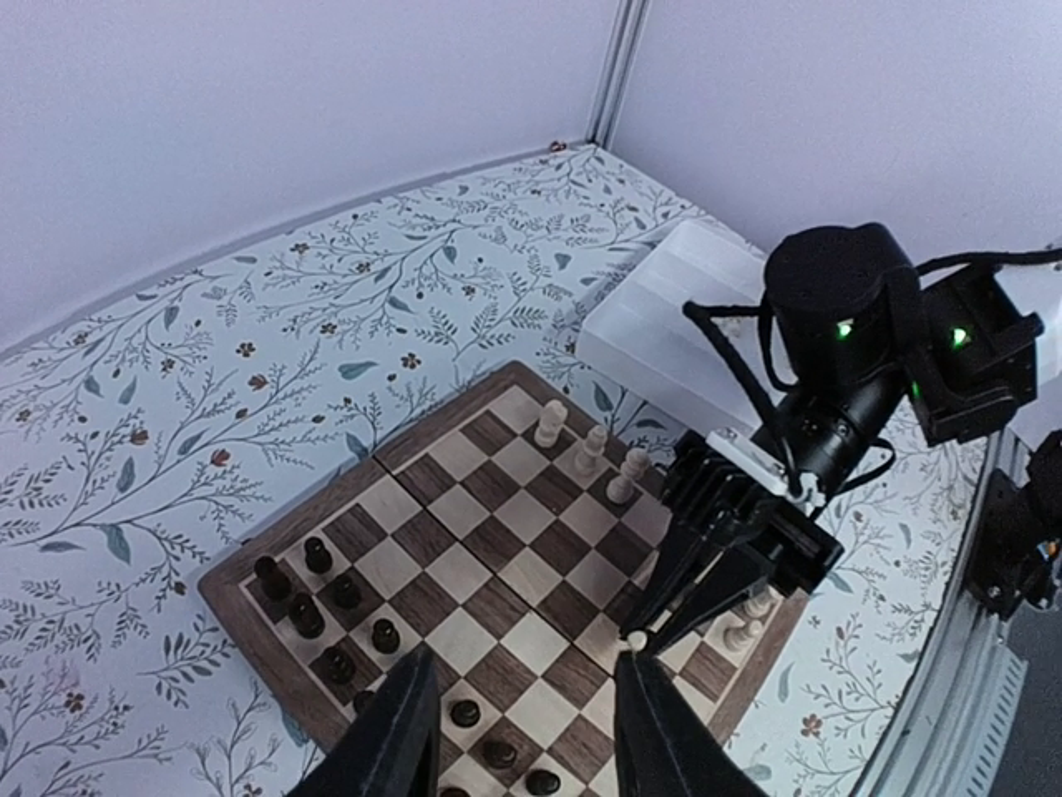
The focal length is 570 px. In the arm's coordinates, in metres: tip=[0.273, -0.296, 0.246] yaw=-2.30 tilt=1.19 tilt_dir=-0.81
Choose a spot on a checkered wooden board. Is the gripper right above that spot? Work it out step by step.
Checkered wooden board: at (470, 532)
Going straight down, the gripper lands at: (450, 761)
Offset right in the picture ≈ 0.004 m
Offset up in the picture ≈ 0.140 m
Picture right, in the arm's axes = (cos(yaw), sin(yaw)) = (cos(-2.30), sin(-2.30)) = (-0.666, -0.746)
Picture up, in the arm's axes = (-sin(yaw), cos(yaw)) = (0.746, -0.666)
Move = offset right * picture right + offset up * picture up = 0.004 * (-0.666, -0.746) + 0.140 * (0.746, -0.666) = (0.102, -0.096) m
Goal = tip + move = (0.273, -0.296) + (0.102, -0.096) = (0.375, -0.392) m
Distance to move = sqrt(0.102^2 + (-0.096)^2) = 0.140 m
Lined up (within 0.02 m)? 0.140 >= 0.02, so no
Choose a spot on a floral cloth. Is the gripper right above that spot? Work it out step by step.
Floral cloth: at (175, 419)
Going straight down, the gripper lands at: (450, 761)
Offset right in the picture ≈ -0.231 m
Offset up in the picture ≈ 0.212 m
Picture right, in the arm's axes = (cos(yaw), sin(yaw)) = (cos(-2.30), sin(-2.30)) = (-0.666, -0.746)
Picture up, in the arm's axes = (-sin(yaw), cos(yaw)) = (0.746, -0.666)
Move = offset right * picture right + offset up * picture up = -0.231 * (-0.666, -0.746) + 0.212 * (0.746, -0.666) = (0.312, 0.031) m
Goal = tip + move = (0.273, -0.296) + (0.312, 0.031) = (0.585, -0.265) m
Distance to move = sqrt(0.312^2 + 0.031^2) = 0.314 m
Lined up (within 0.02 m)? 0.314 >= 0.02, so no
